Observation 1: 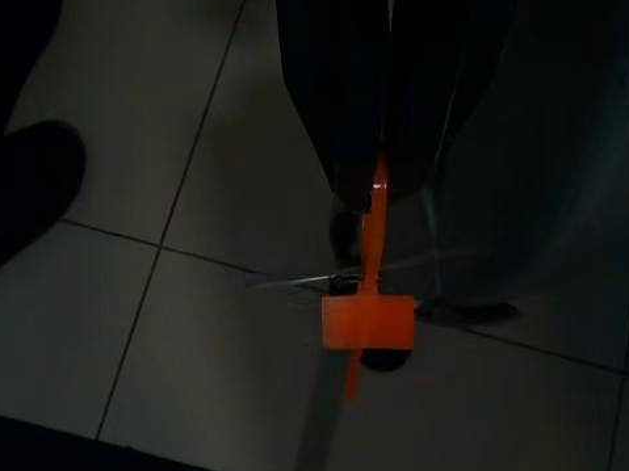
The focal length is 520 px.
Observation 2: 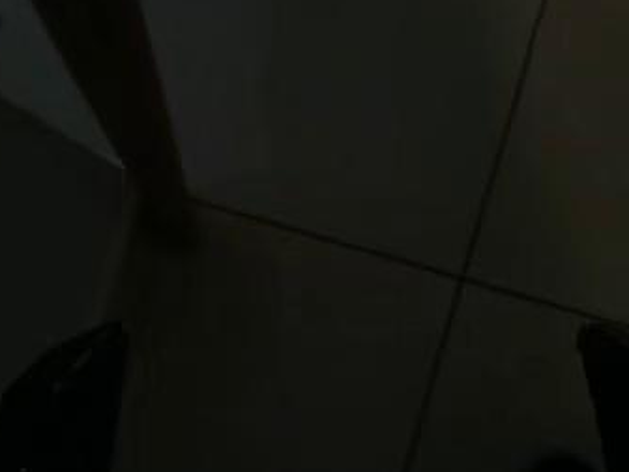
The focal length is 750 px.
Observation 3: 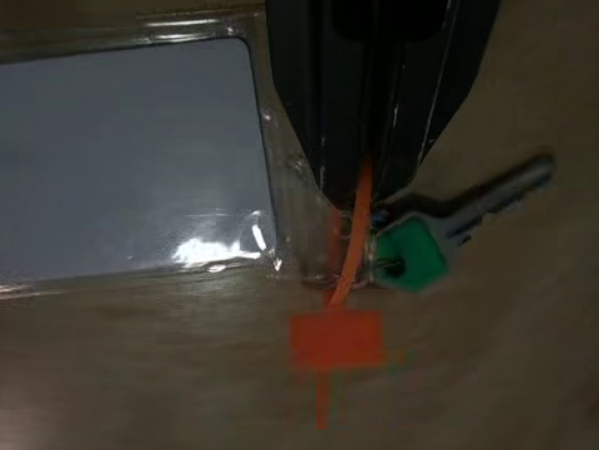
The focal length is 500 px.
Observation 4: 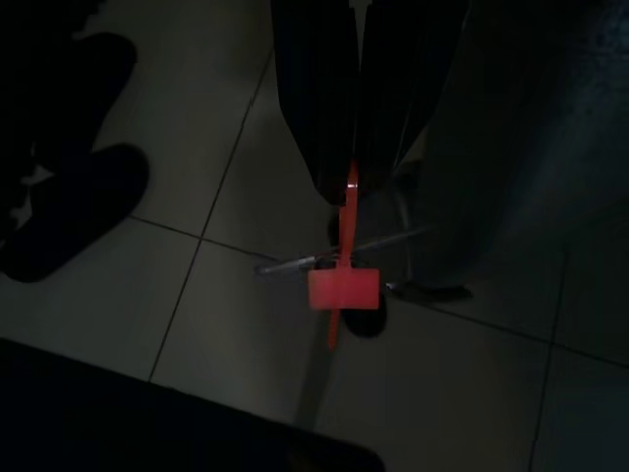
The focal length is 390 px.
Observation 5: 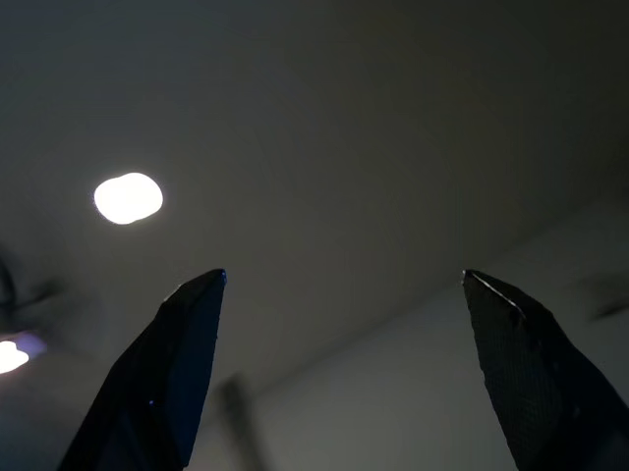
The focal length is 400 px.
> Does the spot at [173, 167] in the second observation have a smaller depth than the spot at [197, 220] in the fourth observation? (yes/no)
Yes
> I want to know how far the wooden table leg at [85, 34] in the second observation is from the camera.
37.5 cm
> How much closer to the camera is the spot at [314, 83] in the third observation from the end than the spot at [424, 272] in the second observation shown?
63.4 cm
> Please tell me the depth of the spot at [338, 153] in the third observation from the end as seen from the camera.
8.5 cm
